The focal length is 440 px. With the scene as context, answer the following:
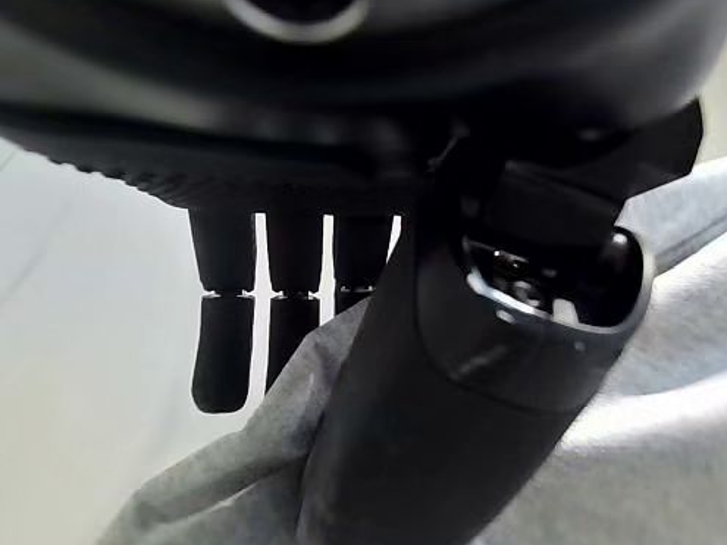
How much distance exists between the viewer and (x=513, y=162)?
0.060 meters

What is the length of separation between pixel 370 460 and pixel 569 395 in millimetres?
34

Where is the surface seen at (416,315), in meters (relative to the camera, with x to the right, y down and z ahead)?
(0.007, 0.006, 0.062)

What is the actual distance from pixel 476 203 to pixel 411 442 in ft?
0.124

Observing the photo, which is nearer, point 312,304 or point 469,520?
point 469,520

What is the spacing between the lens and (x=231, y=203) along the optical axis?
83 mm

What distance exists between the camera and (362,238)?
0.133 metres

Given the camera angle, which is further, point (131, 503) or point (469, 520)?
point (131, 503)

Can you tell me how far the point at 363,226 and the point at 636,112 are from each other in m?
0.079

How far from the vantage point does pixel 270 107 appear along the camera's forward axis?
54mm

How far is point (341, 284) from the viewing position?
0.475 ft

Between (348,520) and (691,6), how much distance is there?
8.9 centimetres

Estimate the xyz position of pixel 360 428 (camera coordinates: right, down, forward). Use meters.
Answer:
(-0.001, 0.026, 0.074)

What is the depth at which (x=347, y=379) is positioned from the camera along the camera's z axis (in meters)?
0.079

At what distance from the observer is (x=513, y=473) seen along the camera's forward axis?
0.229 feet

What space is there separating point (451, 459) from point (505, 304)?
29mm

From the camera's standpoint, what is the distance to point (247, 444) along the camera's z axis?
0.320ft

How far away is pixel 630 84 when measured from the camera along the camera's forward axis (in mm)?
53

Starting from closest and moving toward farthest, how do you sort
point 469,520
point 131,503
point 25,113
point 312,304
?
point 25,113, point 469,520, point 131,503, point 312,304

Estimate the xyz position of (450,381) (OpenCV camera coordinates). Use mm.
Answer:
(12, 15, 61)

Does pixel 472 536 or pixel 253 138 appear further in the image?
pixel 472 536

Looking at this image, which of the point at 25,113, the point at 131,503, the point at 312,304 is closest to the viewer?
the point at 25,113

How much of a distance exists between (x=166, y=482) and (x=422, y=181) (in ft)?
0.291
